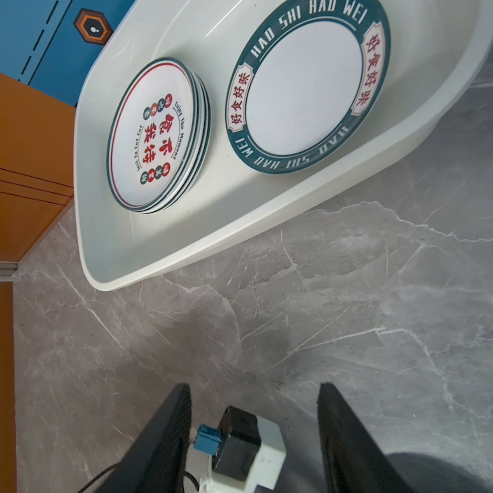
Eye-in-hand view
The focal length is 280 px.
- the top plate at (313,62) lateral displacement: Right: 6.5 centimeters
- distance camera to the top plate at (313,62): 28.3 centimeters
- tool-frame up/down offset to the top plate at (313,62): Up: 11.1 centimeters
